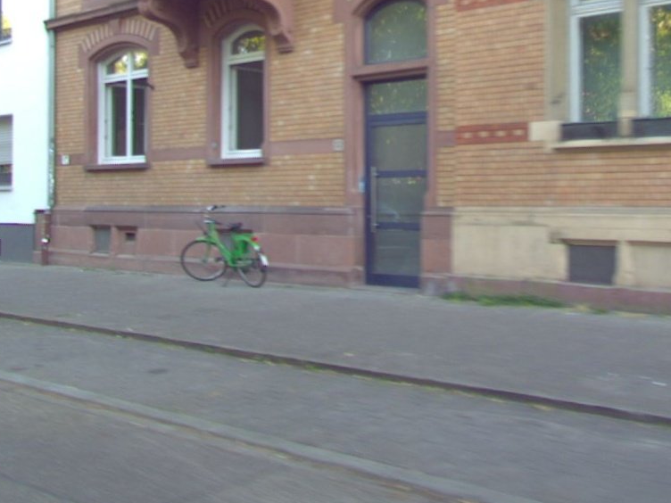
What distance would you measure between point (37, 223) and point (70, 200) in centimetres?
109

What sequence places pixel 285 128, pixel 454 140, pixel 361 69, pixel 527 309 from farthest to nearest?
pixel 285 128 > pixel 361 69 > pixel 454 140 > pixel 527 309

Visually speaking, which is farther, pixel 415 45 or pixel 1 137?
pixel 1 137

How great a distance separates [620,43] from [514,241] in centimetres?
262

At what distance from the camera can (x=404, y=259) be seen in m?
12.9

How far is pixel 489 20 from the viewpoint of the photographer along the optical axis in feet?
35.2

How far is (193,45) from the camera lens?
47.1ft

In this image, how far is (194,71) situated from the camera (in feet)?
47.6

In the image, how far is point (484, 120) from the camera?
10.9 m

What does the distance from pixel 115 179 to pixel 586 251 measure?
9.10 m

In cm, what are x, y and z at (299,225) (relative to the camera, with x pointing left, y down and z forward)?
(52, -38, 1294)

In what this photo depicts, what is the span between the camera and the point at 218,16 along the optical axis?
46.2 ft

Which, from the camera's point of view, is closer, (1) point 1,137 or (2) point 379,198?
(2) point 379,198

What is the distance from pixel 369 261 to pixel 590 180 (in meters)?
3.57

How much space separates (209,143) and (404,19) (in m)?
3.78

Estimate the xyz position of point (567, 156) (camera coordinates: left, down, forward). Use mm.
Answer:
(-2681, -1071, 10160)

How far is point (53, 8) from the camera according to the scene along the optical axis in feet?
56.6

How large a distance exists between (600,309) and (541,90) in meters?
2.54

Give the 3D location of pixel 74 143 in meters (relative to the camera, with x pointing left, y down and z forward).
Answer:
(4.96, -2.02, 16.89)

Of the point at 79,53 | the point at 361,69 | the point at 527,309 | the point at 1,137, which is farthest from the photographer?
the point at 1,137

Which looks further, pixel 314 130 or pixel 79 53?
pixel 79 53

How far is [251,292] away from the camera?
12.6 metres

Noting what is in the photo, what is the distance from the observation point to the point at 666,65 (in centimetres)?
1008
